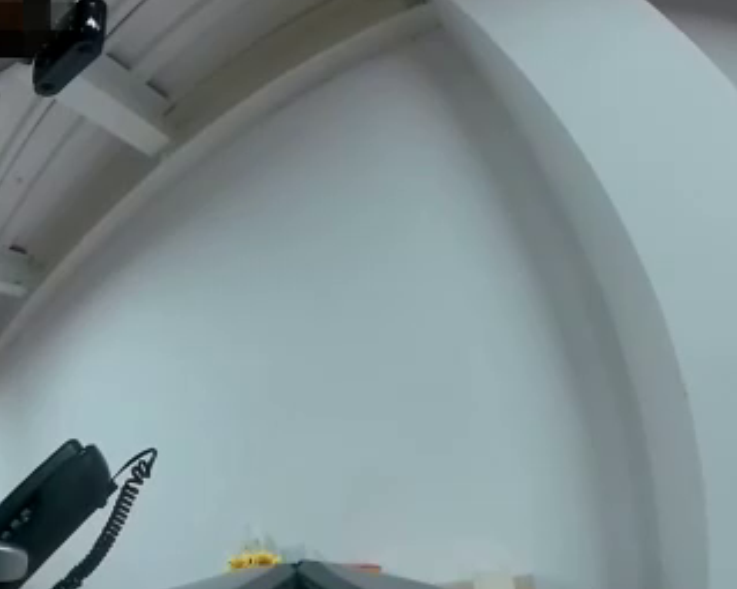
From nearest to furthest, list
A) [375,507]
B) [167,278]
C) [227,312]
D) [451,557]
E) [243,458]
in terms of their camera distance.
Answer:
[451,557]
[375,507]
[243,458]
[227,312]
[167,278]

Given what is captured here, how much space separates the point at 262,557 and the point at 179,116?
6.530 feet

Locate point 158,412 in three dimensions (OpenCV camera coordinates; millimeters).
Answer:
(-840, 438, 1176)

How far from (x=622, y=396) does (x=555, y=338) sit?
0.680ft

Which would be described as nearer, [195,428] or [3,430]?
[195,428]

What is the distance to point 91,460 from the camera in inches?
7.50

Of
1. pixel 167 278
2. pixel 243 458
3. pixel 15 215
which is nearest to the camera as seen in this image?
pixel 243 458

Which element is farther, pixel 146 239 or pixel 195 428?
pixel 146 239

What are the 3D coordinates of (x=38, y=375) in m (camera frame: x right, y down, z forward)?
(-2.228, 0.405, 1.704)

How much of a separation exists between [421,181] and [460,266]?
0.313 m

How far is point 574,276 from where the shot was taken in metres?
0.860

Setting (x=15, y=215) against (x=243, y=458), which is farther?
(x=15, y=215)

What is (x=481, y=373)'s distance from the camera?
851 millimetres

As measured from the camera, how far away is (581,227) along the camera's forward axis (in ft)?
2.786

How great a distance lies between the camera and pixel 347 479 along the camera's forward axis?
851mm

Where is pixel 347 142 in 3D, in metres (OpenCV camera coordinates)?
(-0.063, -0.548, 1.272)

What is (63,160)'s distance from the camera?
5.402 ft

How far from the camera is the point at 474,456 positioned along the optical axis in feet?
2.559

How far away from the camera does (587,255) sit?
852 millimetres

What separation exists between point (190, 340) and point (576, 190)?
1.307 metres

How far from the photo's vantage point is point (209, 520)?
0.934 metres

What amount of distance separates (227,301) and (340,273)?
17.79 inches

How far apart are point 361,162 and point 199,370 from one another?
0.928m
